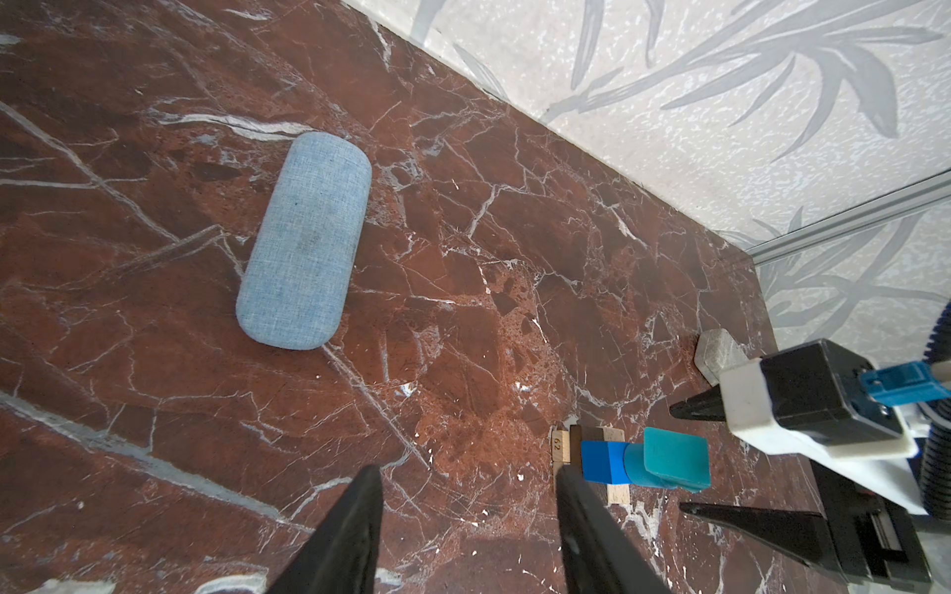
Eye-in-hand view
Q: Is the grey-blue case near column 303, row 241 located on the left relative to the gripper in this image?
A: yes
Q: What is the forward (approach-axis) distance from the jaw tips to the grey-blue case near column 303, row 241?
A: ~15 centimetres
